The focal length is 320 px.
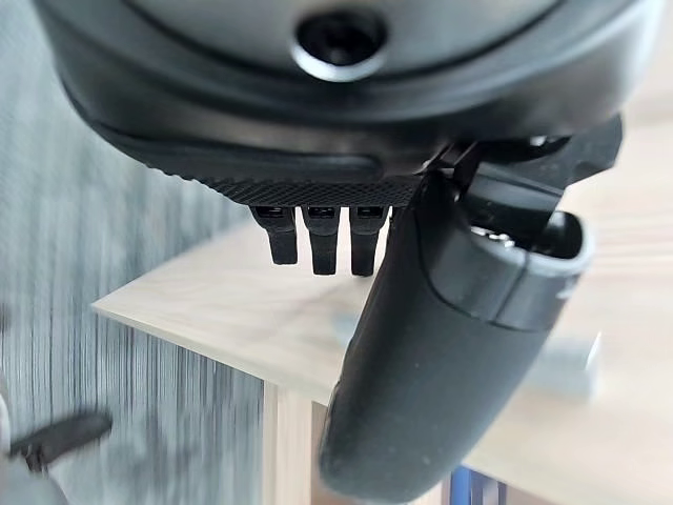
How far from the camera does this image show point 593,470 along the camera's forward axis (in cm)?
9.7

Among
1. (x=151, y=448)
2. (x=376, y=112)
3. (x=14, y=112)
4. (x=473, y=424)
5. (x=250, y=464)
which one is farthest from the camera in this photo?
(x=250, y=464)

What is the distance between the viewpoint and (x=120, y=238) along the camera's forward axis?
0.60 m

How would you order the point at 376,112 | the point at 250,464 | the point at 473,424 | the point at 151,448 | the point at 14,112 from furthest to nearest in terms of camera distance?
the point at 250,464, the point at 151,448, the point at 14,112, the point at 473,424, the point at 376,112

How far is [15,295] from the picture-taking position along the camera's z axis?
494 millimetres

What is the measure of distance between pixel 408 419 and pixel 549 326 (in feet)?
0.11

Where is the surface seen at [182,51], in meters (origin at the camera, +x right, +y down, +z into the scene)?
(-0.022, -0.028, 0.042)

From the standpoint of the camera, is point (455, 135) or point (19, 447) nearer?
point (455, 135)

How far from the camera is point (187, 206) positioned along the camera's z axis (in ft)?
2.27

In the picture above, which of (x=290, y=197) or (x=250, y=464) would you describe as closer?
(x=290, y=197)

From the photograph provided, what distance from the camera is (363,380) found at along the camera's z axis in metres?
0.07

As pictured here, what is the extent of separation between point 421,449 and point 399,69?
0.240 feet

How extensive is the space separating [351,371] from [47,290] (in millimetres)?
673

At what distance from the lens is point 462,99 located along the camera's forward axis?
1.74 inches

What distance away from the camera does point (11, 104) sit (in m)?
0.48

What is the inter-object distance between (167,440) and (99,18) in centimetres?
82.4

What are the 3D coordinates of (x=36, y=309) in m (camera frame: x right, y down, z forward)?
(-0.511, 0.072, 0.514)

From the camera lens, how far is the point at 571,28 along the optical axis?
3.7 cm

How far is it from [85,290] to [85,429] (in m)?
0.24

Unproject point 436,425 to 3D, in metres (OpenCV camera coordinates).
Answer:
(0.018, 0.034, 0.067)

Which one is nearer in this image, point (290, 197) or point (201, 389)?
point (290, 197)

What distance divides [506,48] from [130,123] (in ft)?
0.18

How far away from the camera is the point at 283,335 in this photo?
0.586ft
